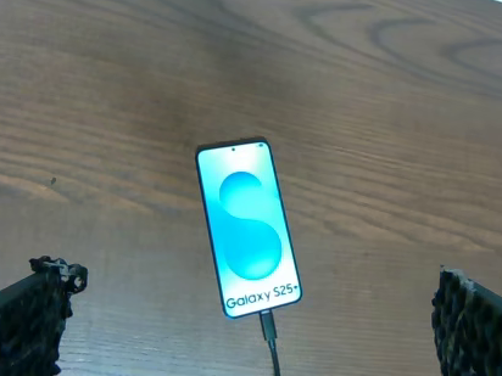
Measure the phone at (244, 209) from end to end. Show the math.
Real span ~ 16.0 cm
Edge pixels: (231, 142), (264, 309)
Span in the image = sqrt((264 - 231)**2 + (309 - 142)**2) = 170 px
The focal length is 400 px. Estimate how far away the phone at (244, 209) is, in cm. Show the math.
Depth = focal length * real span / span in the image = 400 * 16.0 / 170 = 37.6 cm
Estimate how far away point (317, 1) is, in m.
0.48
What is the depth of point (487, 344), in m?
0.08
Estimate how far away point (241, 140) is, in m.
0.40
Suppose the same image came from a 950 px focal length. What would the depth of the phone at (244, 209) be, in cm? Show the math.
Depth = focal length * real span / span in the image = 950 * 16.0 / 170 = 89.4 cm
